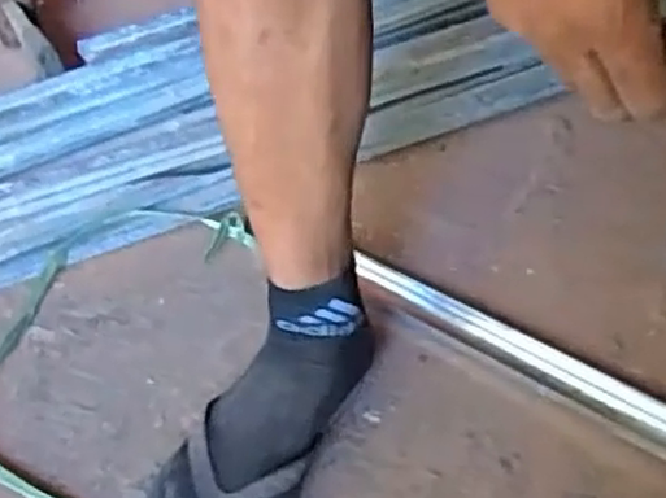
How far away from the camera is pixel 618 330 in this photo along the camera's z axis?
2.653 feet

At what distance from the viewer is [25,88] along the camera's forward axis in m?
1.011

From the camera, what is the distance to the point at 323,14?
523mm

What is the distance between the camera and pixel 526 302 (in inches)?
32.77

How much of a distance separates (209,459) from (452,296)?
11.42 inches

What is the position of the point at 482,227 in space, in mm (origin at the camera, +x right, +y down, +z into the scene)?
(132, -20, 896)

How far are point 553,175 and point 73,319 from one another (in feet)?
1.597

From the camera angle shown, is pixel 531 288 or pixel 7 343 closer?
pixel 7 343

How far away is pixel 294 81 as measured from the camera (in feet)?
1.777

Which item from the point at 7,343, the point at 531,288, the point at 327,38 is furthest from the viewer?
the point at 531,288

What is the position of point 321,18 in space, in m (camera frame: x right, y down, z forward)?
(-0.008, -0.129, 0.523)

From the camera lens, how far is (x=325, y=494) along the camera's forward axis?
2.216 ft

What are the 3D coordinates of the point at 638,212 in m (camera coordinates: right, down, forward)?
(0.276, -0.035, 0.933)

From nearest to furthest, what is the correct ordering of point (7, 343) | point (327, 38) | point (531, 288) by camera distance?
1. point (327, 38)
2. point (7, 343)
3. point (531, 288)

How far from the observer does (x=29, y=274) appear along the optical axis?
80.2 centimetres

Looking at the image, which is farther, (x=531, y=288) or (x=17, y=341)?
(x=531, y=288)

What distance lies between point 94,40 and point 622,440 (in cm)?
68.4

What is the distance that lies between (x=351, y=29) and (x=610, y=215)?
46.3 centimetres

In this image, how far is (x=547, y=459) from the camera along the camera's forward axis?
2.340 ft

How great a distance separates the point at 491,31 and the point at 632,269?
0.310 m

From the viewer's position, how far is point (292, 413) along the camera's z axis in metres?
0.634

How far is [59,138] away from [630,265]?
0.529 m
